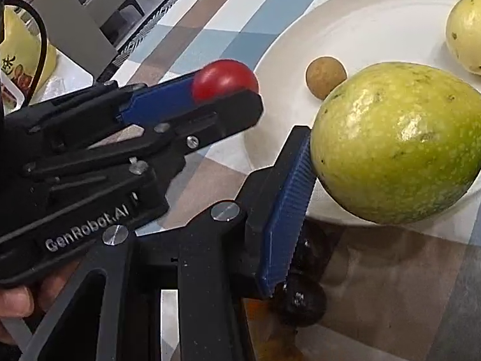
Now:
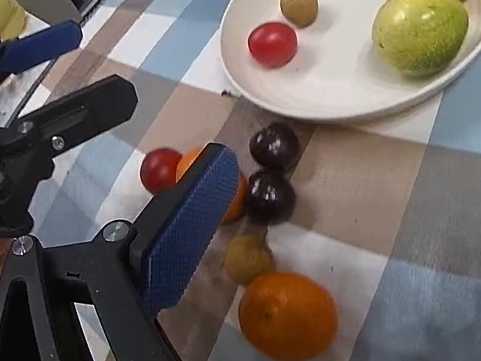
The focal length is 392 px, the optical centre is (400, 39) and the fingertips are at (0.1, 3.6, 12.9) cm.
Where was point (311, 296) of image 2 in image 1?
out of view
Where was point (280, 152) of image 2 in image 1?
[308, 252]
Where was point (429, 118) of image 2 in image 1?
[470, 215]
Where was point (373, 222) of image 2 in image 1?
[408, 328]
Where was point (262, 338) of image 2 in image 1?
out of view
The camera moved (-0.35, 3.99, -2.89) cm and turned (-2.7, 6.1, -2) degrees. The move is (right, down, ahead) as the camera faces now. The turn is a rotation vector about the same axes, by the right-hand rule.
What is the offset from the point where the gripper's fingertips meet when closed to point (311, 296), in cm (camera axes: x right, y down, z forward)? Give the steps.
Same point in image 1: out of view, so can't triangulate
Estimated depth ≈ 14.2 cm
Right of the camera ≈ -3.9 cm
Down from the camera ≈ 11.3 cm
Offset = (right, down, depth) - fingertips = (-3.9, 11.3, 14.2) - (0.1, 3.6, 12.9) = (-4.0, 7.7, 1.3) cm
Between the fingers? no
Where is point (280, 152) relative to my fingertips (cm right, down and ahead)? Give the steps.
Same point in image 1: (308, 252)
Lens distortion: too large to triangulate
Estimated depth ≈ 21.2 cm
Right of the camera ≈ -6.9 cm
Down from the camera ≈ 6.5 cm
Offset = (right, down, depth) - fingertips = (-6.9, 6.5, 21.2) - (0.1, 3.6, 12.9) = (-7.0, 2.9, 8.3) cm
Between the fingers? no
